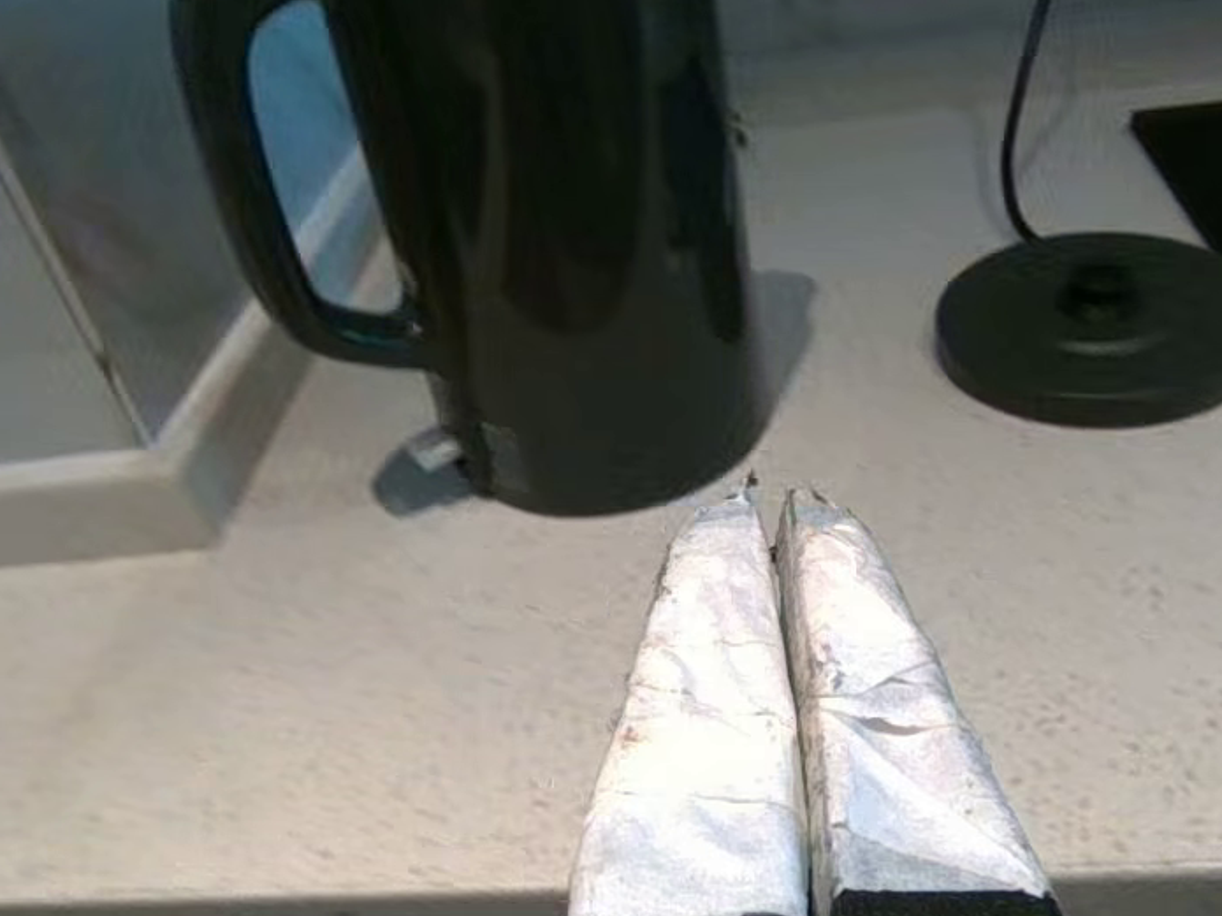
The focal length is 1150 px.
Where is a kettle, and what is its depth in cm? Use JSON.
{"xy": [530, 51], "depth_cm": 33.3}
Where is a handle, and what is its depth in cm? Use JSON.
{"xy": [217, 2], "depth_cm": 32.1}
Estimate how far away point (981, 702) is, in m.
0.364
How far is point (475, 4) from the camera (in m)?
0.323
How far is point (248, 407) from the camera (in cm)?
53.6
